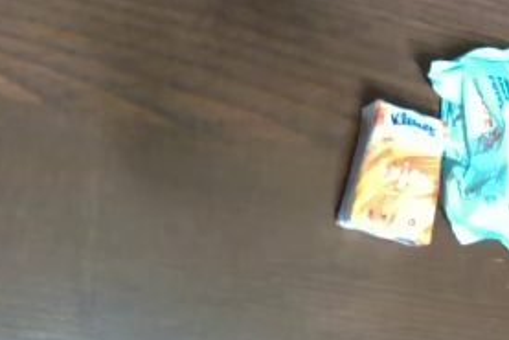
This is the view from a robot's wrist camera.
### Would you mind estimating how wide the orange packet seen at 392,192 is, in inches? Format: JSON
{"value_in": 1.9}

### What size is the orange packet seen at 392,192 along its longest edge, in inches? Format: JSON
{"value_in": 2.9}

